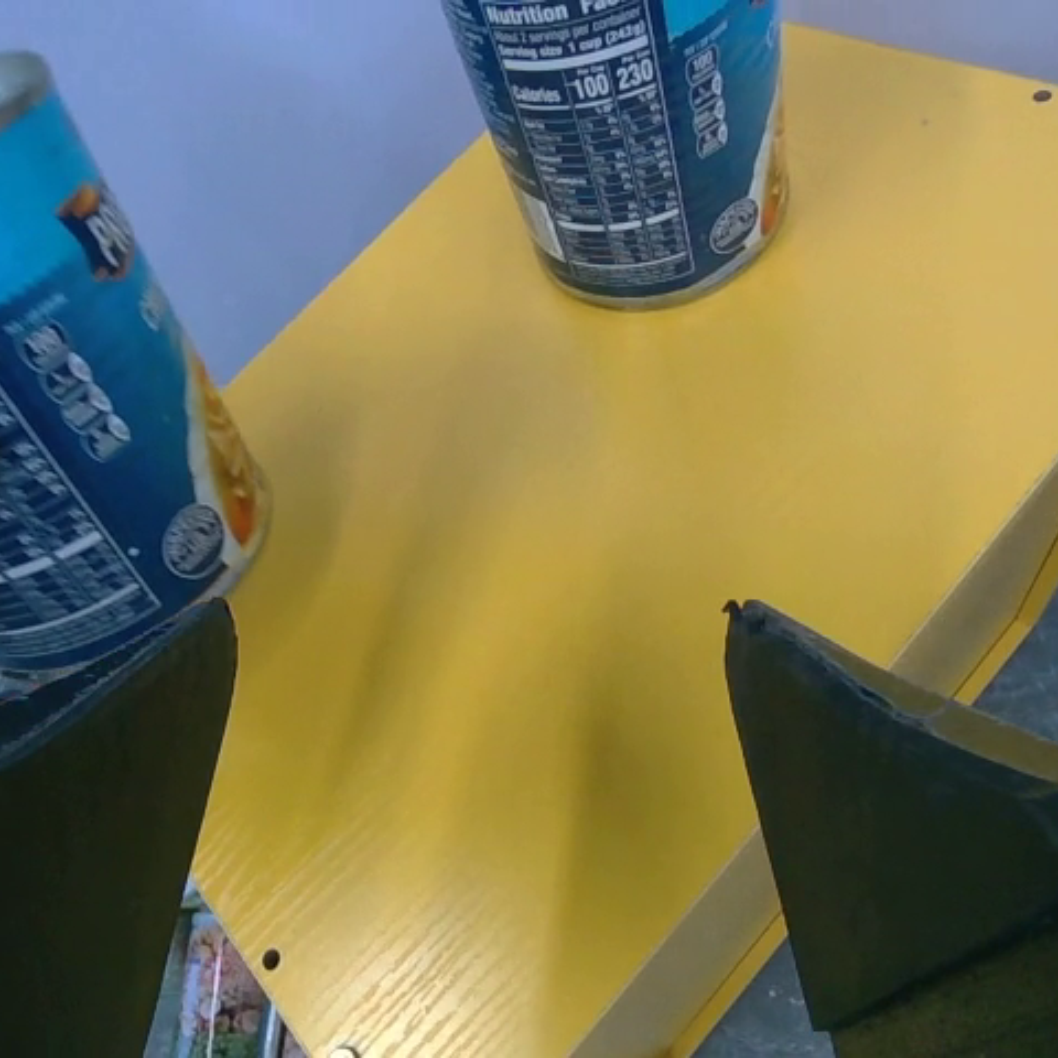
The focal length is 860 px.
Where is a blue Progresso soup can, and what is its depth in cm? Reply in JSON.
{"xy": [631, 111], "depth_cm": 20.9}
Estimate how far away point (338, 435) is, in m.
0.29
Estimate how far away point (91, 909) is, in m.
0.10
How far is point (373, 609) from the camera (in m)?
0.26
